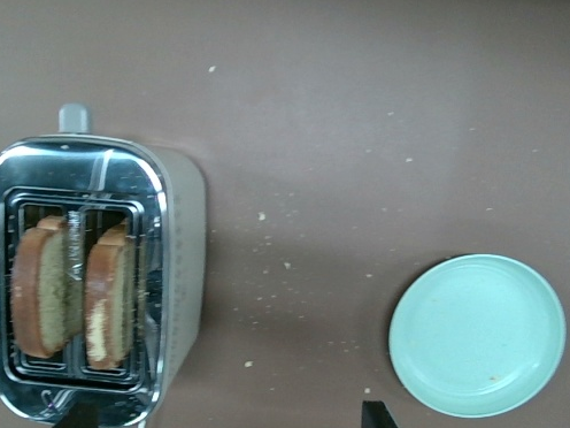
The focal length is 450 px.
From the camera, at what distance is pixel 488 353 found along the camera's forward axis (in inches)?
21.26

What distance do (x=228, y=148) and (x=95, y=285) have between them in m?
0.262

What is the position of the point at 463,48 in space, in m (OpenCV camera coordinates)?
(0.197, -0.182, 0.514)

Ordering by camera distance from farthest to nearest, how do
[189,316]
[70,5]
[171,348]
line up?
[70,5] → [189,316] → [171,348]

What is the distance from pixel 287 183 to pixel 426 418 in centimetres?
34.1

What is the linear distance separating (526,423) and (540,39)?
17.87 inches

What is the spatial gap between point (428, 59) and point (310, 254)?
0.256m

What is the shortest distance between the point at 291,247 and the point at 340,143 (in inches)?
5.30

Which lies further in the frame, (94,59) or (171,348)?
(94,59)

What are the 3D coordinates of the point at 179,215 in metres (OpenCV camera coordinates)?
(-0.093, 0.002, 0.390)

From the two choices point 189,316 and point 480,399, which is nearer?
point 189,316

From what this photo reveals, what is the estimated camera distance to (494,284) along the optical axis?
1.743 ft

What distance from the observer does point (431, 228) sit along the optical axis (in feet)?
1.744

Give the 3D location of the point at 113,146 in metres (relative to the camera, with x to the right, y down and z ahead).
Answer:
(-0.134, -0.052, 0.344)

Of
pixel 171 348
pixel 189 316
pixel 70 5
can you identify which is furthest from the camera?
pixel 70 5

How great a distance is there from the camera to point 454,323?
1.760ft

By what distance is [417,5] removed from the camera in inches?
20.09

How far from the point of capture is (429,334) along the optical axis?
537mm

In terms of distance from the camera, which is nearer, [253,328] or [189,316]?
[189,316]

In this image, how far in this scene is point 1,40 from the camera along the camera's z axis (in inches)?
20.21

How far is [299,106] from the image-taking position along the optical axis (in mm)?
520

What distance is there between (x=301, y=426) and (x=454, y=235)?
303 mm

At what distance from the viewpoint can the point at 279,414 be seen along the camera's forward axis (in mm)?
553
